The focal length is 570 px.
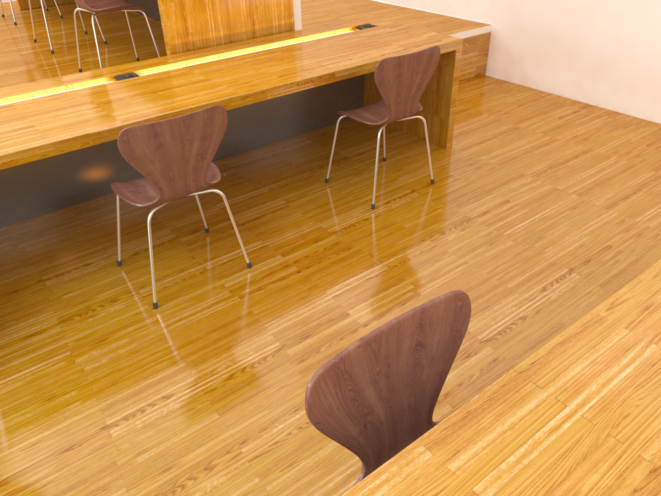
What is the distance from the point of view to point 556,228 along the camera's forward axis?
8.38 feet

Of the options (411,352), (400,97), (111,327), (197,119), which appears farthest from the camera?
(400,97)

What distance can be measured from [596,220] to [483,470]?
2060 millimetres

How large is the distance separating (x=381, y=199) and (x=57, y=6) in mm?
3578

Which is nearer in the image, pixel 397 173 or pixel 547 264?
pixel 547 264

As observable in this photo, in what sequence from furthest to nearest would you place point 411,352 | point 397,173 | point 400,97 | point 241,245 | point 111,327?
1. point 397,173
2. point 400,97
3. point 241,245
4. point 111,327
5. point 411,352

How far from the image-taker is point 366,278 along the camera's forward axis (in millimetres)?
2269

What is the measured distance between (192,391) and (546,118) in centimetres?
291

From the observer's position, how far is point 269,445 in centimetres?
161

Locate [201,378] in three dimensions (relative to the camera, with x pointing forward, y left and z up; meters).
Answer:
(1.83, 0.41, -0.42)

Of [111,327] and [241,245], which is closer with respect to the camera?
[111,327]

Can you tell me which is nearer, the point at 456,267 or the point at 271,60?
the point at 456,267

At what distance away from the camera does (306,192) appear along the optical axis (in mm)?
2888

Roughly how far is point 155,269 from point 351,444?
5.10 ft

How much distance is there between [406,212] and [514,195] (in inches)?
22.3

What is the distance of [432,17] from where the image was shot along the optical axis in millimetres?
4507

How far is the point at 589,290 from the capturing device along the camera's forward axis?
2.17 meters

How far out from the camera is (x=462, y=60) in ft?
13.8

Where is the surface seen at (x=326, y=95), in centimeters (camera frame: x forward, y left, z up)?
(352, 2, 93)

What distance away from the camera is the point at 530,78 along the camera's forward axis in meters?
4.17

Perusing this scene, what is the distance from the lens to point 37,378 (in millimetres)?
1847

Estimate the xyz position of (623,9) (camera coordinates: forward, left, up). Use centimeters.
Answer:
(350, -179, 146)

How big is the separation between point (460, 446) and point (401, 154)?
98.9 inches
